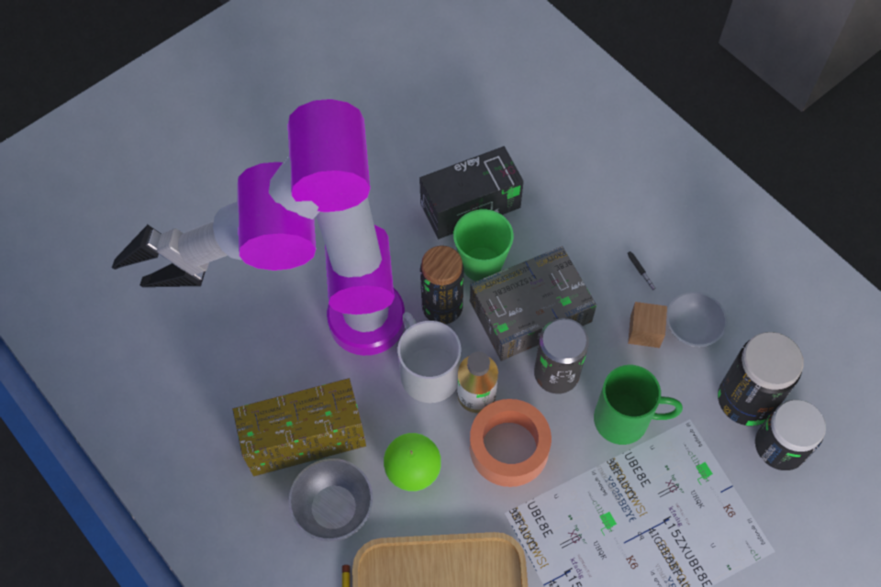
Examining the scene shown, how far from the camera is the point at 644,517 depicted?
59.14 inches

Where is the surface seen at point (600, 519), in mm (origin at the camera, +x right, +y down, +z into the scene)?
(217, 306, 1501)

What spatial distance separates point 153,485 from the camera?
1.527m

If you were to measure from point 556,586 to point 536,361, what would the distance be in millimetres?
305

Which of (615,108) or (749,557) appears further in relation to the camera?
(615,108)

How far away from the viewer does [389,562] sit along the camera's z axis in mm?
1475

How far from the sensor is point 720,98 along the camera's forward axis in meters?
2.630

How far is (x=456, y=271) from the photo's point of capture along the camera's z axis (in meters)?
1.510

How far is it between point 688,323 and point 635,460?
0.228m

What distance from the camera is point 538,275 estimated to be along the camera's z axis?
5.249 feet

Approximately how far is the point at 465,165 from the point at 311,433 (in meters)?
0.473

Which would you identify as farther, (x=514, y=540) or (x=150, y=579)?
(x=514, y=540)

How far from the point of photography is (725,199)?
172.3cm

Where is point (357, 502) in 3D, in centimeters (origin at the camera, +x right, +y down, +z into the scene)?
(-11.3, 28.4, 150.7)

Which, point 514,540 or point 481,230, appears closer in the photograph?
point 514,540

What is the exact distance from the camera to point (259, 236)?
3.989 feet

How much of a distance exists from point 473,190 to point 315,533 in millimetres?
545
